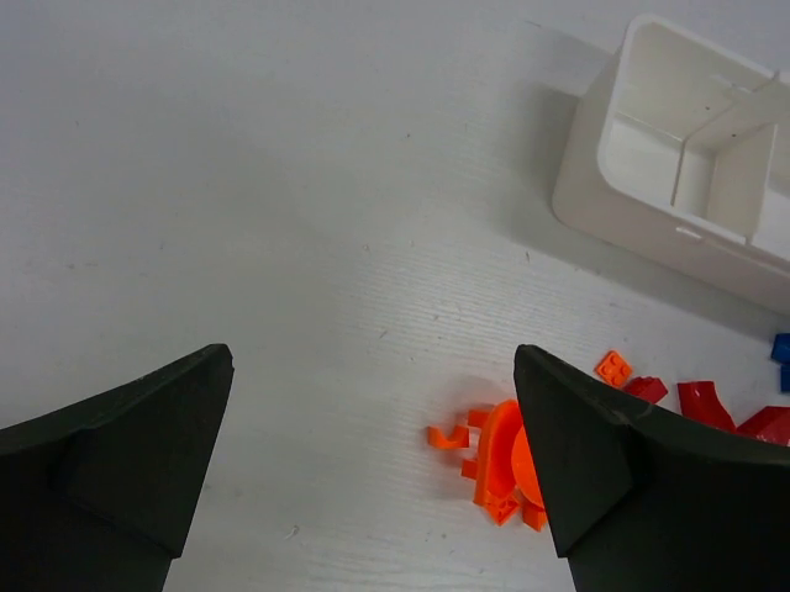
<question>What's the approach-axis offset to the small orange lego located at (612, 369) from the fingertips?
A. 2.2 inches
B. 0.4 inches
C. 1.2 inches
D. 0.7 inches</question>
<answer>A.</answer>
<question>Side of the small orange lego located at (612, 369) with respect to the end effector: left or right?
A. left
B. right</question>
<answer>B.</answer>
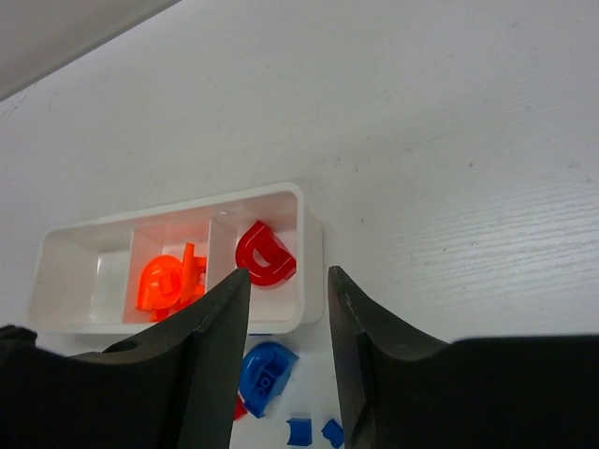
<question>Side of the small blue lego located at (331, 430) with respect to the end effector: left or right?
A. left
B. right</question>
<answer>B.</answer>
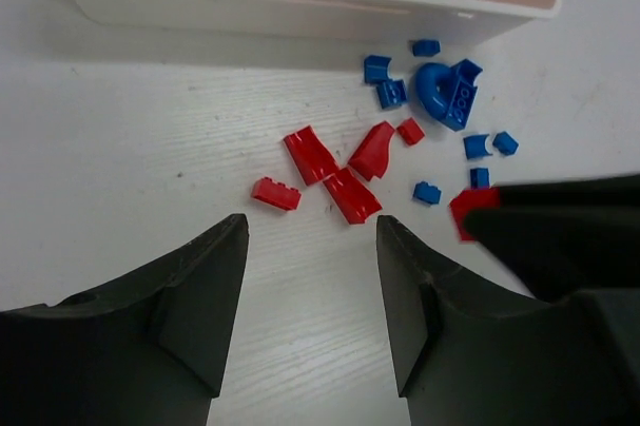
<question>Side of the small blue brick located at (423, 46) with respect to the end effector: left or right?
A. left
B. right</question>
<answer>B.</answer>
